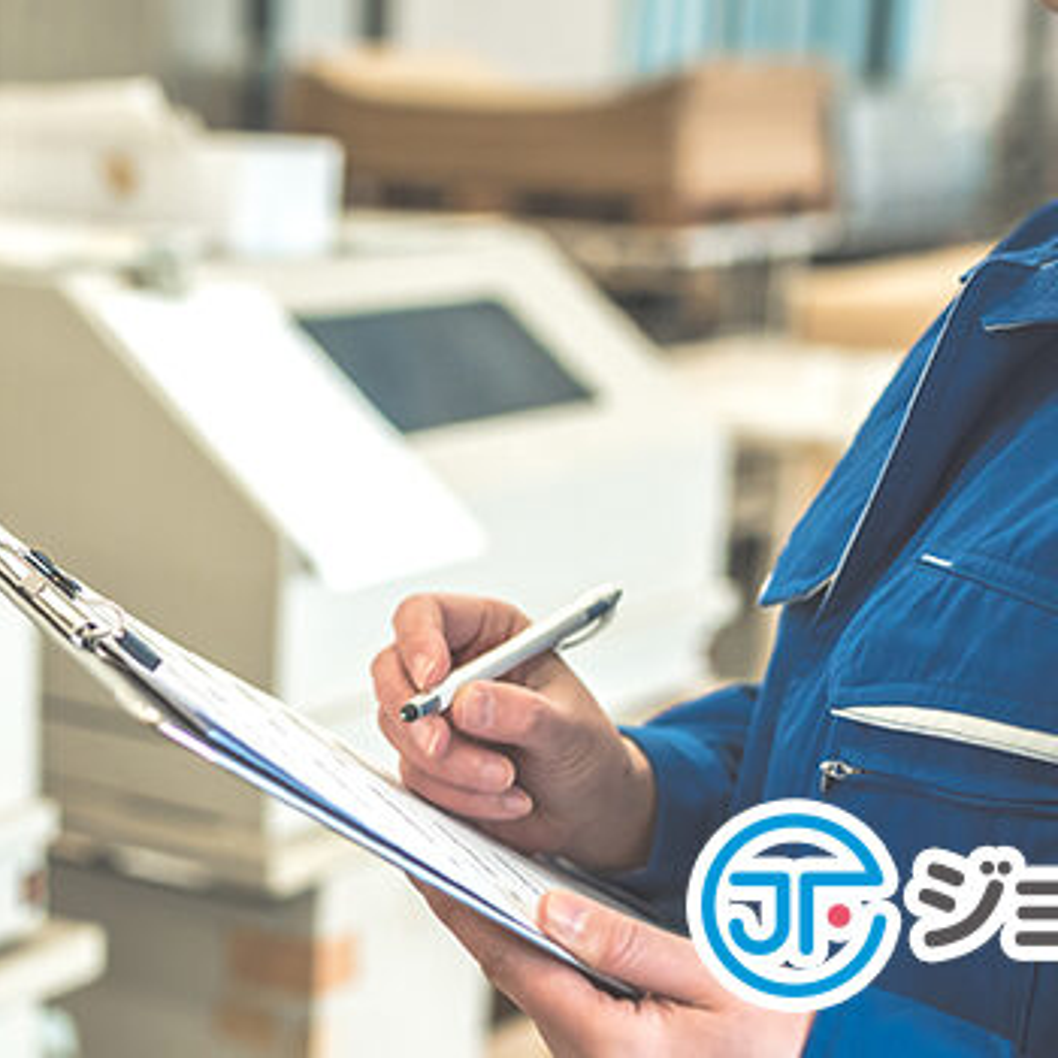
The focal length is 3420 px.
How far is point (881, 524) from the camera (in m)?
1.288
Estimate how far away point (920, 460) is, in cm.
128.0
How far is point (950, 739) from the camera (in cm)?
119.3
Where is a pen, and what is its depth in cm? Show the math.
Pixel: (521, 651)
Endpoints: (400, 714), (621, 593)
Size in the image = sqrt((621 - 400)**2 + (714 - 593)**2) = 252 px
Real size ~ 9.7 cm
Depth = focal length * real size / size in the image = 3420 * 9.7 / 252 = 131.6 cm
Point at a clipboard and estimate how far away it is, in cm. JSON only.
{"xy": [276, 748], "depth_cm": 111.9}
